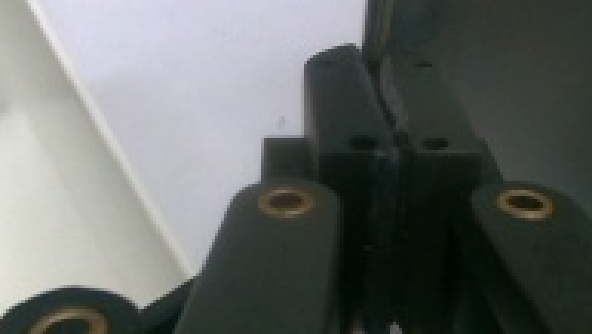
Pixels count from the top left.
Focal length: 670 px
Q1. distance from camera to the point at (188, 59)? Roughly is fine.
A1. 33 centimetres.

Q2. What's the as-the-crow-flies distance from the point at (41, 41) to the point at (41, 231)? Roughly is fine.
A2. 9 centimetres.

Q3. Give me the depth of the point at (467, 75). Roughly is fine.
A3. 13 centimetres.

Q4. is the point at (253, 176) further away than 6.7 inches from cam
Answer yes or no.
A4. Yes.

